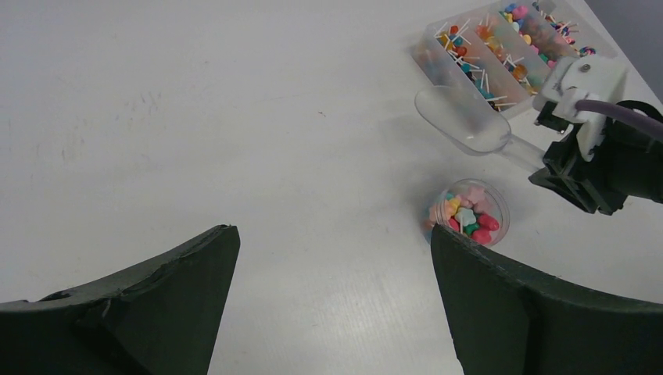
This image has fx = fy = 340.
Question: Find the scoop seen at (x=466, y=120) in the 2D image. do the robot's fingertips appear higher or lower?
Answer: Lower.

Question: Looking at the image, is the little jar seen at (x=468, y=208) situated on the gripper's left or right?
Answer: Right.

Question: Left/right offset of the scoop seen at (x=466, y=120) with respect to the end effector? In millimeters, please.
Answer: 192mm right.

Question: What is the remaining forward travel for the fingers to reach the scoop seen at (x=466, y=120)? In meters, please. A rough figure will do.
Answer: Roughly 0.32m.

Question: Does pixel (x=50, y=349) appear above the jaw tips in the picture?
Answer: No.

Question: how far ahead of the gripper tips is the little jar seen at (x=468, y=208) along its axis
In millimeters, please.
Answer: Roughly 160mm.

